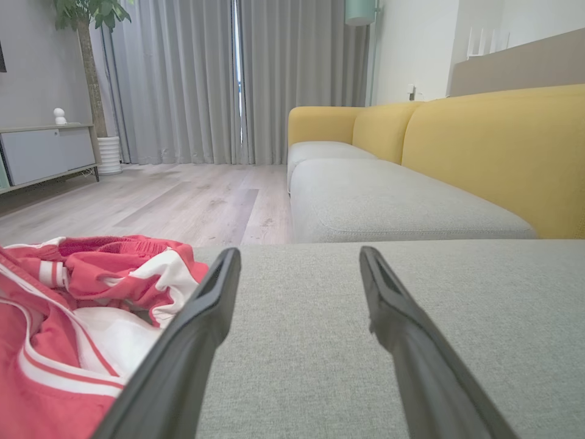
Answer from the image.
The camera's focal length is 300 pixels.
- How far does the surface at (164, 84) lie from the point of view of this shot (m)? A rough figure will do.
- It's about 3.5m away.
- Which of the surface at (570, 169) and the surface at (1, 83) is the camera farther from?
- It's the surface at (1, 83).
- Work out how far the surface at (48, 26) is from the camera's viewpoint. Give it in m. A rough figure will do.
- Depth: 2.6m.
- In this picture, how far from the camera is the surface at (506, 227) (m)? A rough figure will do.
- Approximately 0.7m.
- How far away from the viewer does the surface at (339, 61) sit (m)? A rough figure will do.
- Around 3.5m.
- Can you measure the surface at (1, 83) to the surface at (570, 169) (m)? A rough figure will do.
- Approximately 3.2m.
